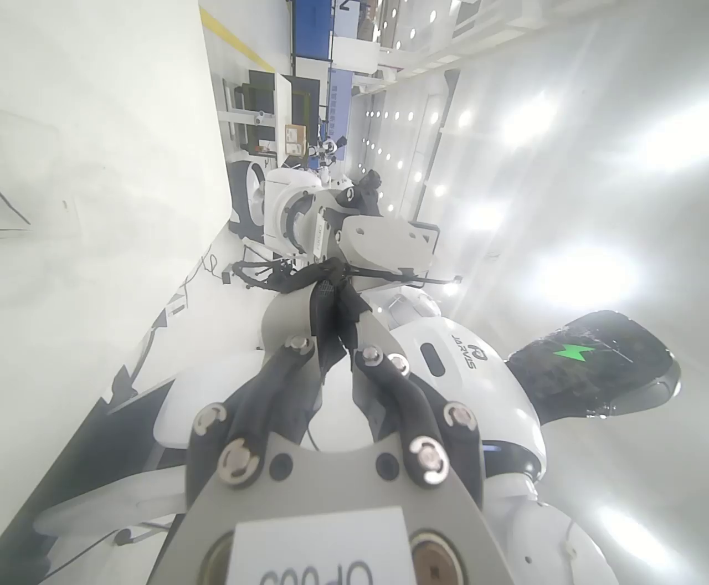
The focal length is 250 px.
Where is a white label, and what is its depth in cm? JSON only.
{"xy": [363, 547], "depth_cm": 4.8}
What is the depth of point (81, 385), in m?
0.291
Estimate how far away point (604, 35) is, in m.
3.270
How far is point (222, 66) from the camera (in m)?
2.149
